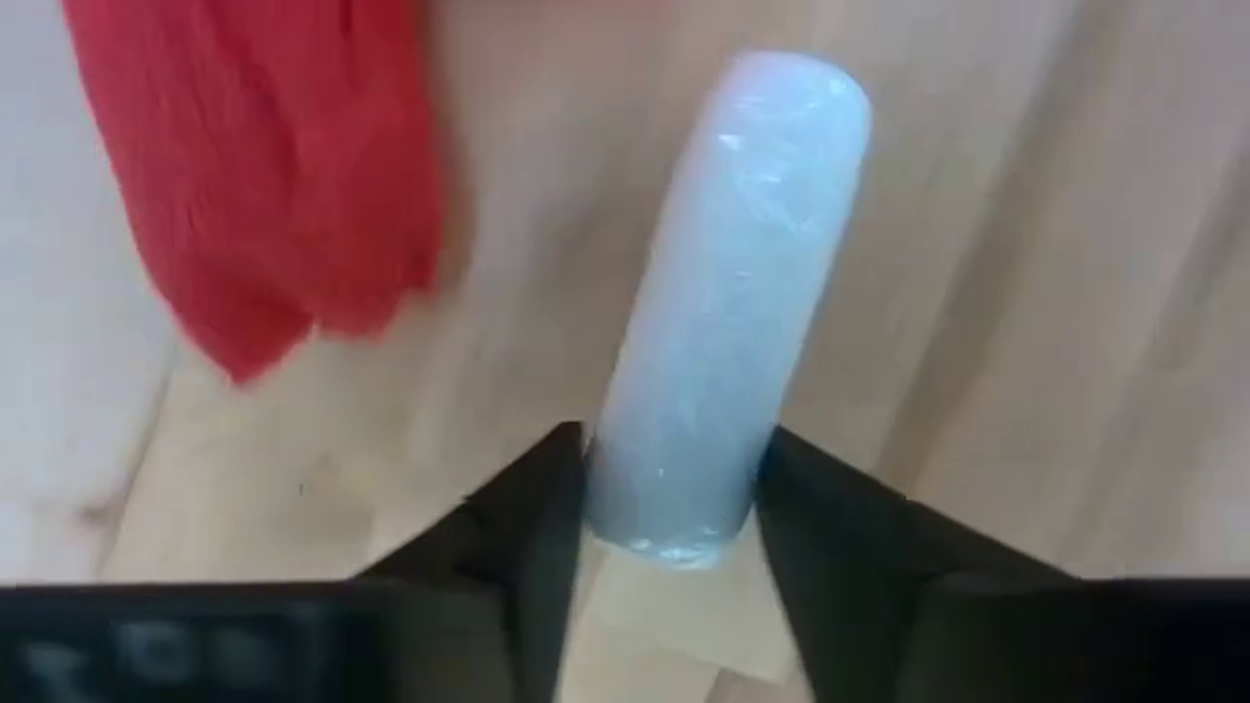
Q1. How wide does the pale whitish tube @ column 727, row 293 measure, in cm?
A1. I'd say 2.6 cm.

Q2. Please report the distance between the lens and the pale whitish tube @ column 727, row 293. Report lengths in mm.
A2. Somewhere near 88 mm.

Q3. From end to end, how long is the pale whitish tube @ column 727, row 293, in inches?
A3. 2.9 in.

